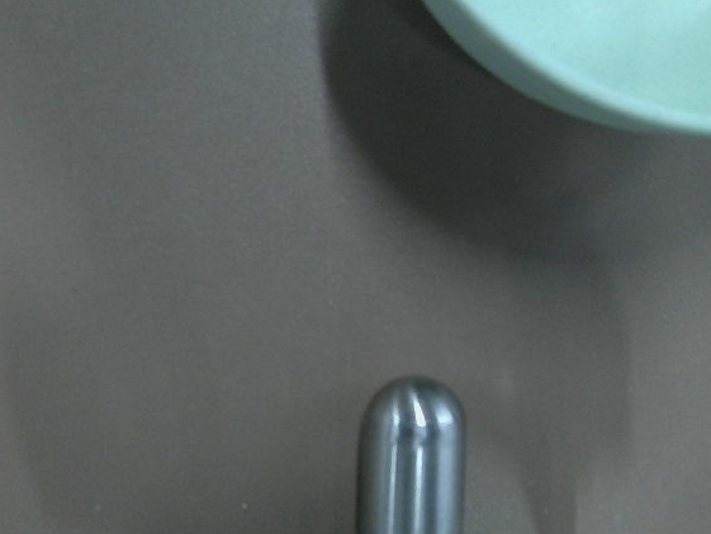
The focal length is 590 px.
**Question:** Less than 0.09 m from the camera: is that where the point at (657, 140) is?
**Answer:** no

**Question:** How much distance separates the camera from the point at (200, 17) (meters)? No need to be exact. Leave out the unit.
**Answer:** 0.15

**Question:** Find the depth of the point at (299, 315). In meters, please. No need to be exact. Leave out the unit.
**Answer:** 0.15

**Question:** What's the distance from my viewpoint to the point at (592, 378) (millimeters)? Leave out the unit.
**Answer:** 155

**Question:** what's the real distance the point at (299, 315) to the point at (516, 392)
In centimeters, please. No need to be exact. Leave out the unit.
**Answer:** 6

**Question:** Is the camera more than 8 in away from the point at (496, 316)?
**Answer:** no

